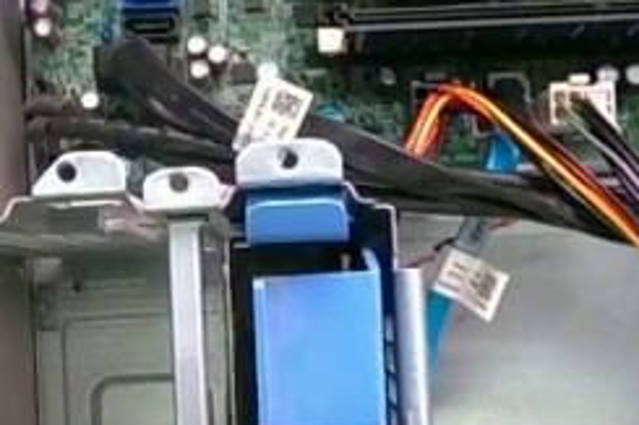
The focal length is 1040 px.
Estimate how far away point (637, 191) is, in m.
0.261
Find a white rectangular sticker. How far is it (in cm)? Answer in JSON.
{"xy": [465, 280], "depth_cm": 27.5}
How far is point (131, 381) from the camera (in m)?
0.321
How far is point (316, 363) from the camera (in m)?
0.169
